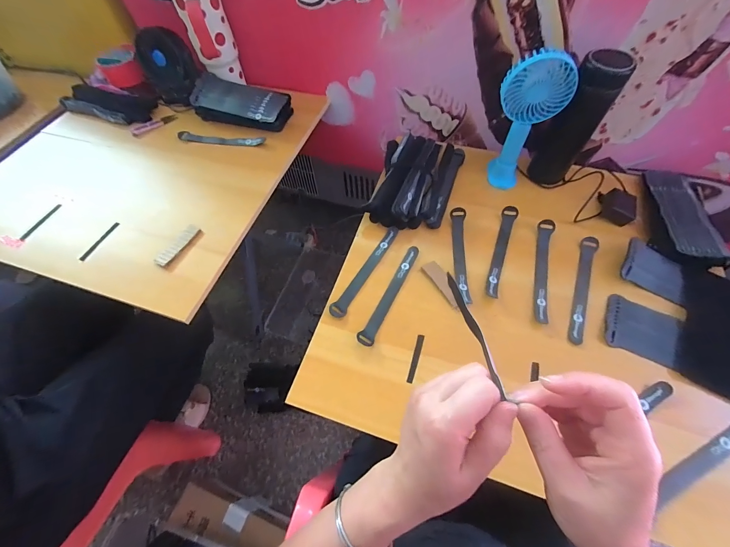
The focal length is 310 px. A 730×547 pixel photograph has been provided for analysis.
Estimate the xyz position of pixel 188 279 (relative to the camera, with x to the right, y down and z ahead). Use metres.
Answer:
(-0.281, 0.010, 0.488)

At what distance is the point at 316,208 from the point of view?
120.5 cm

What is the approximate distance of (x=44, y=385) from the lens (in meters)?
0.556

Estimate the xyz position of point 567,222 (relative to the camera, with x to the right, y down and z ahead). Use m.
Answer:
(0.364, -0.092, 0.550)

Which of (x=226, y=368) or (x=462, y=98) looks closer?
(x=462, y=98)

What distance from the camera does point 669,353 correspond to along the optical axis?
17.58 inches

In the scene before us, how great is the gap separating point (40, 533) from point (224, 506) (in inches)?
12.07

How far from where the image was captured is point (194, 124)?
72.9cm

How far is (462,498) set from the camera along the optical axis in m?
0.199

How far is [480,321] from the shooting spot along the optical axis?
47.8cm

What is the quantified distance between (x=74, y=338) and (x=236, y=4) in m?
0.796

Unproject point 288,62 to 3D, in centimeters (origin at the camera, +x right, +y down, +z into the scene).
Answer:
(-19.0, -52.3, 76.0)

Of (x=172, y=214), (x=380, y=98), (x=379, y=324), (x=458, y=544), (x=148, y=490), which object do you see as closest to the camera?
(x=458, y=544)

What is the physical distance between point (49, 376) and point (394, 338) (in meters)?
0.637

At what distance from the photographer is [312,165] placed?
1.101m

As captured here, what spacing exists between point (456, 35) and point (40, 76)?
1377 millimetres

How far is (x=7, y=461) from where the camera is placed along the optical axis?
43.5 cm

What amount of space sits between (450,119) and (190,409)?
101.0 cm

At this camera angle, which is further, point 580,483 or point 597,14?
point 597,14

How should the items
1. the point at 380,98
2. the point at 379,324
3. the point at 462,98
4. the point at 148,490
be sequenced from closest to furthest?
the point at 379,324 → the point at 462,98 → the point at 380,98 → the point at 148,490

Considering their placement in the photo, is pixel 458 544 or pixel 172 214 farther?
pixel 172 214

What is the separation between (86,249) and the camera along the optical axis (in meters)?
0.541

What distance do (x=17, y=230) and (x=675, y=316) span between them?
1167 millimetres
